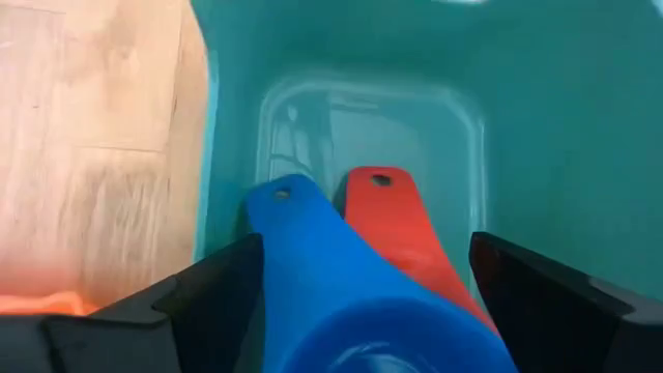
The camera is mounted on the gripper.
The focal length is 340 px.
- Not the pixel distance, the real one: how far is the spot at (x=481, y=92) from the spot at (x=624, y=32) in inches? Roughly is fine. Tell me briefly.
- About 2 inches, straight-line.
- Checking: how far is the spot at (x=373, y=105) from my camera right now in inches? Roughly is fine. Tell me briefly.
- Estimated at 6 inches.
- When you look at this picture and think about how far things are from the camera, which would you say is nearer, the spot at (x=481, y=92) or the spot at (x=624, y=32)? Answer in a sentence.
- It's the spot at (x=624, y=32).
